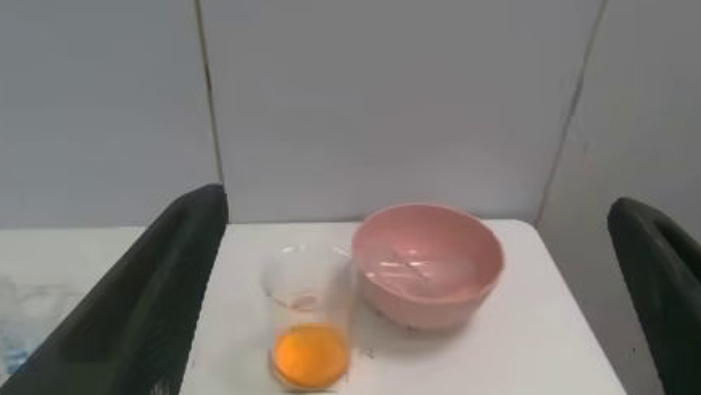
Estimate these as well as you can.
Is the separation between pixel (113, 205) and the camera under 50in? Yes
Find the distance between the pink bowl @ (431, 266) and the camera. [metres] 0.564
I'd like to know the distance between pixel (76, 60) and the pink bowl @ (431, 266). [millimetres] 412
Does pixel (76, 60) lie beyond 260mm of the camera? Yes
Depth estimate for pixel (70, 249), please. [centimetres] 60.6
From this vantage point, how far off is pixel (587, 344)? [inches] 19.6
